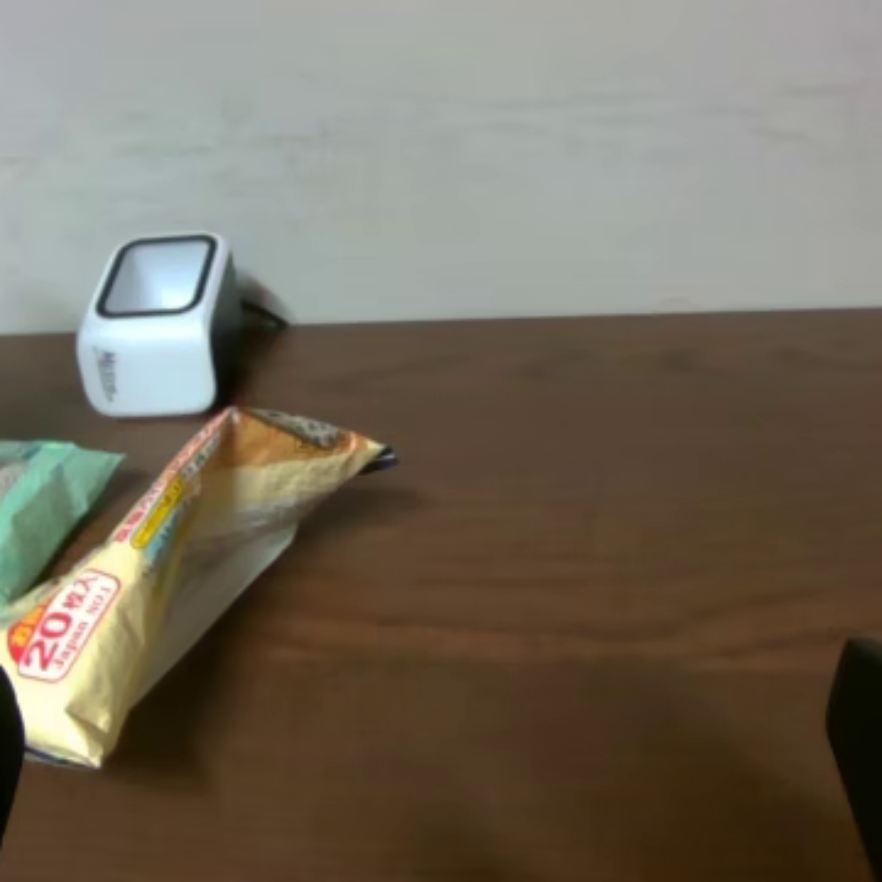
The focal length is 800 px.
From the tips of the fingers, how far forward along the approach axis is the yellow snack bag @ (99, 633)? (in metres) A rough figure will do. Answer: 0.13 m.
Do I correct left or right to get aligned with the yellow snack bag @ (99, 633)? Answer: Left.
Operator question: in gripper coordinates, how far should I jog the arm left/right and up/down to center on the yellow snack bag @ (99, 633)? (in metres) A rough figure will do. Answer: Left 0.10 m, down 0.09 m.
